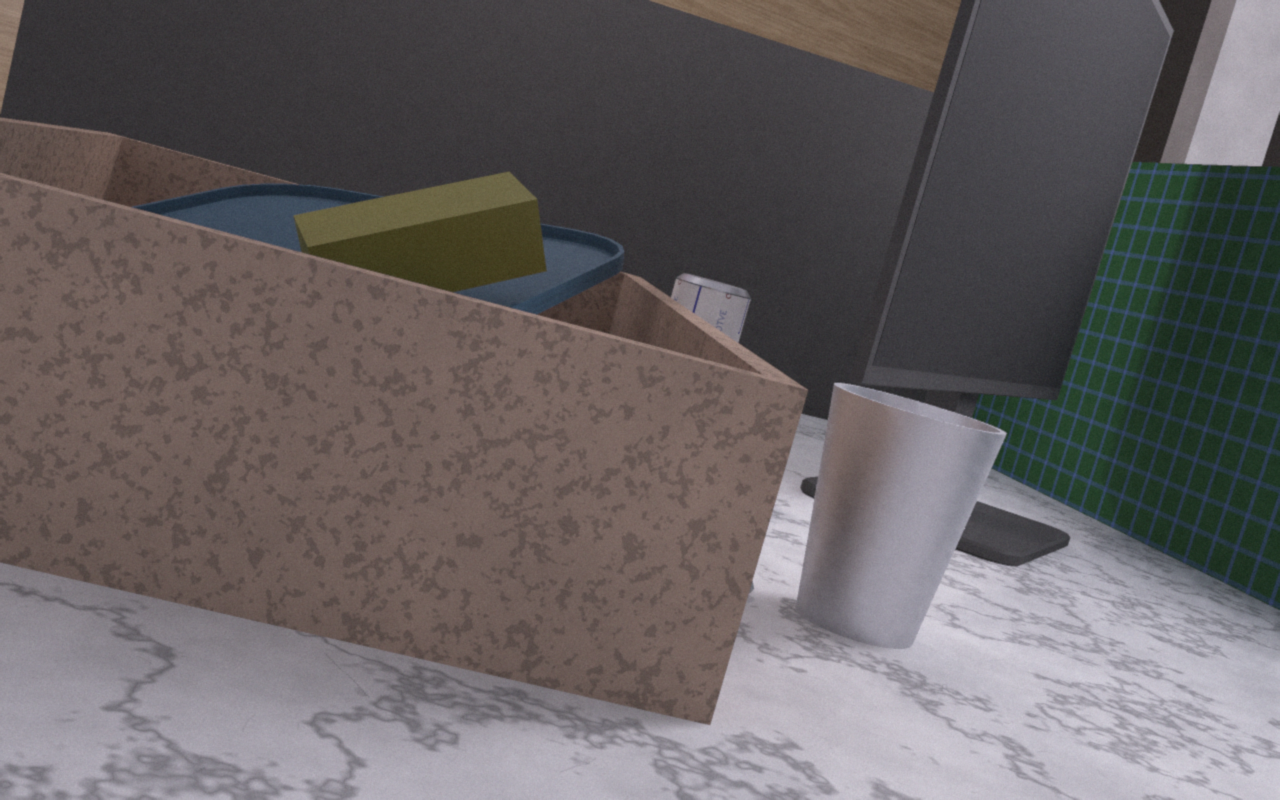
nearest to cam (the monitor at pixel (1011, 215)|the spot at pixel (684, 62)):
monitor at pixel (1011, 215)
distance from camera to the cup at pixel (888, 512) (centimeters):
62
measured depth of the spot at pixel (446, 557) (centimeters):
45
foreground pick, the block at pixel (435, 234) vs the spot at pixel (1236, 526):
block at pixel (435, 234)
the spot at pixel (522, 414)-to-spot at pixel (1182, 309) depth gap (centimeters):
84
